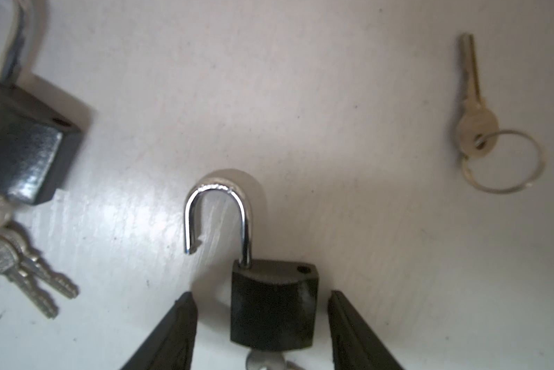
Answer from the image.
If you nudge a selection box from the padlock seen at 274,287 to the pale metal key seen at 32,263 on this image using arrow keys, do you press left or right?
left

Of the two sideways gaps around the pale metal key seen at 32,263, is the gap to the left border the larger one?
no

